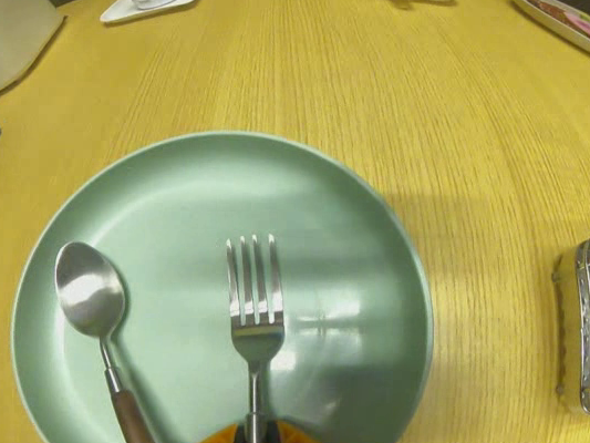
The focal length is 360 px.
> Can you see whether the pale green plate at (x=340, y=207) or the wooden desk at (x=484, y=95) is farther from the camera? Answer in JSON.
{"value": "wooden desk"}
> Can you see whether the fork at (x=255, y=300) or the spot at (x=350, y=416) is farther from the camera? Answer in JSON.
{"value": "fork at (x=255, y=300)"}
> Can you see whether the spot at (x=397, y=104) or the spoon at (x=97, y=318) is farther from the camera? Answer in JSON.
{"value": "spot at (x=397, y=104)"}
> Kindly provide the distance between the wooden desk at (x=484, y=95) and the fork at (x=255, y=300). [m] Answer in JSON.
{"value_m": 0.242}
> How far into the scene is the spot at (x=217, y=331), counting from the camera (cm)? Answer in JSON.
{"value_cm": 15.5}
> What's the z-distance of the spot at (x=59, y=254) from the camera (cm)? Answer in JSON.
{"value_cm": 15.8}
